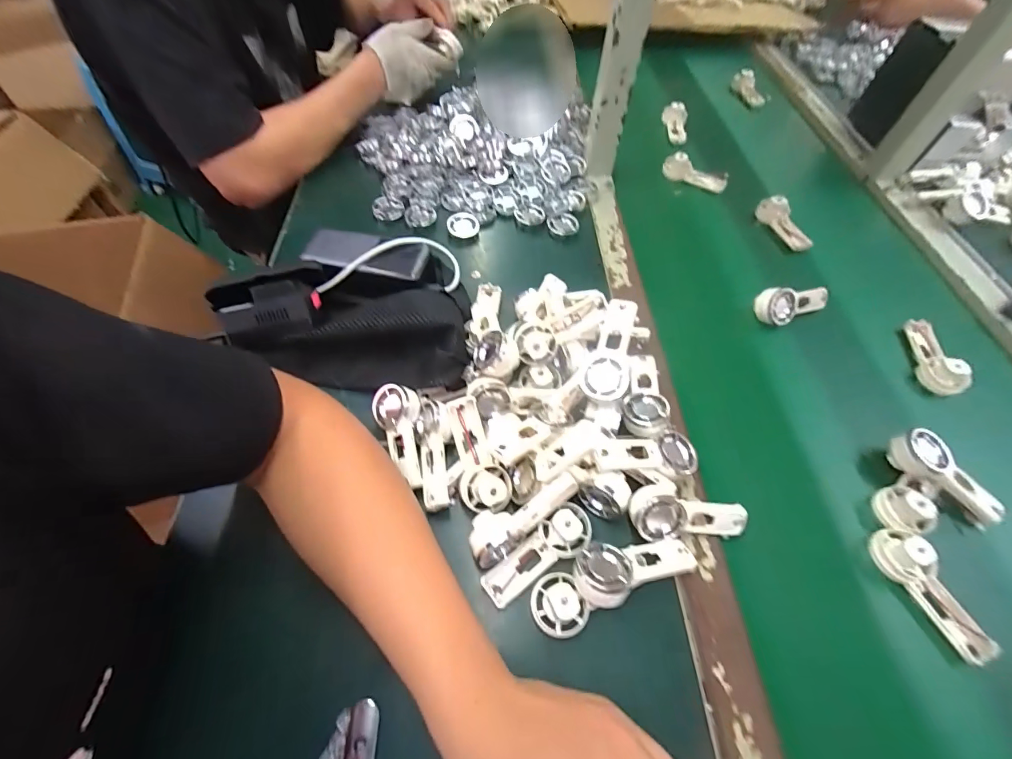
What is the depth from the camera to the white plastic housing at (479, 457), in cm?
34.5
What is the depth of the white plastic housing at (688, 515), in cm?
33.8
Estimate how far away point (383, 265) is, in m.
0.449
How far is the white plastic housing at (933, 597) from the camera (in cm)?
32.5
